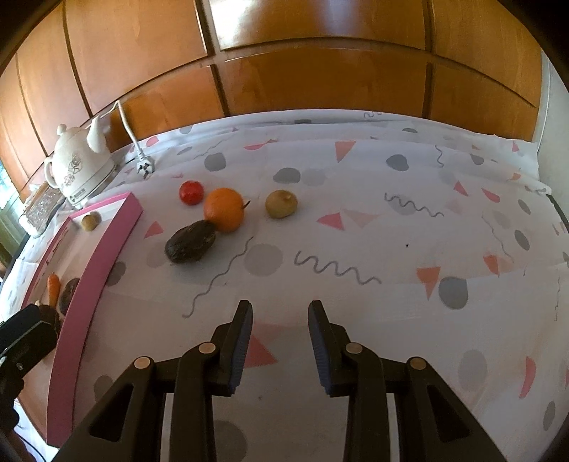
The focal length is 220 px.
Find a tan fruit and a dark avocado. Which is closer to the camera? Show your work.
Tan fruit: at (281, 203), depth ≈ 18.9 cm
Dark avocado: at (190, 242), depth ≈ 15.0 cm
Compare the depths: 15.0 < 18.9
Closer: dark avocado
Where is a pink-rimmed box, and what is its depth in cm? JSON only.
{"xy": [107, 242], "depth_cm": 17.3}
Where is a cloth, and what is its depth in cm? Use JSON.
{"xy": [391, 249], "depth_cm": 16.0}
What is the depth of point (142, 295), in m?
0.16
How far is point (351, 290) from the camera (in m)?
0.14
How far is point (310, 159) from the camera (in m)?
0.24
